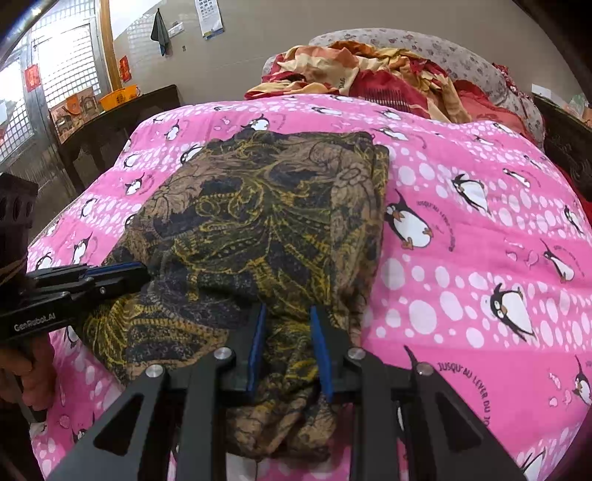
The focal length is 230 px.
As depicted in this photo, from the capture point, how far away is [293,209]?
0.14m

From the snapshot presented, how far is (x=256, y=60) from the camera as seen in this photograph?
0.97m

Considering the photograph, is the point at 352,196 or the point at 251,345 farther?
the point at 352,196

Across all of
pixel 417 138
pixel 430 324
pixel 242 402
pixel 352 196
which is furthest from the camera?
pixel 417 138

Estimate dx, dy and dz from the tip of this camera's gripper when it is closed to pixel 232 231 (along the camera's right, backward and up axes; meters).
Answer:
(-0.035, -0.008, 0.049)

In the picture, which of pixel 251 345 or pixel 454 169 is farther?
pixel 454 169

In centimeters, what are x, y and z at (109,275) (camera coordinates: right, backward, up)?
(-12.2, -12.0, -1.6)

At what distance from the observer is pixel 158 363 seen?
86 mm

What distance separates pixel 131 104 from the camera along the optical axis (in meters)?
0.99

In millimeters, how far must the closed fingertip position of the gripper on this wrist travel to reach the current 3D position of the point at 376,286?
59

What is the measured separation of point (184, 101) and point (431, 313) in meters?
1.91

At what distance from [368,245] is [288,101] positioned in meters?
0.33

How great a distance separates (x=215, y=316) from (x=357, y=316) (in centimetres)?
7.6

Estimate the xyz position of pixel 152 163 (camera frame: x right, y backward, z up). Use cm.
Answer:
(-23.0, -32.0, 15.4)

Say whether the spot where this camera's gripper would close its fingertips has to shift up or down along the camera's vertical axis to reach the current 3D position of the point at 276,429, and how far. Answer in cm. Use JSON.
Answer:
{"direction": "down", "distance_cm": 3.6}

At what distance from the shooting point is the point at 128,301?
0.391 ft

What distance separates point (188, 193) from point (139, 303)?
10.4cm

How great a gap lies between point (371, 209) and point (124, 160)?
49.6 centimetres

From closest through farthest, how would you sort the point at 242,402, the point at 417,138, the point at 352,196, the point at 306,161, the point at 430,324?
the point at 242,402, the point at 430,324, the point at 352,196, the point at 306,161, the point at 417,138

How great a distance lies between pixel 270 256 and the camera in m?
0.13

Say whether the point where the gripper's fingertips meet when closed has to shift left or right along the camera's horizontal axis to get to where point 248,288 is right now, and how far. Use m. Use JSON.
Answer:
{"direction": "left", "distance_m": 0.021}

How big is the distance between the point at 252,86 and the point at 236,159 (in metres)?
1.30

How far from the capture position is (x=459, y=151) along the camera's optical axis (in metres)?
0.20

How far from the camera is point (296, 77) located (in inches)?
20.18

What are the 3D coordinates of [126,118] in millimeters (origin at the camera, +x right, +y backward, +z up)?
(-1062, -1021, 888)

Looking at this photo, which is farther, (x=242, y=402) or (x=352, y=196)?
(x=352, y=196)

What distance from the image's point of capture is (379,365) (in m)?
0.07
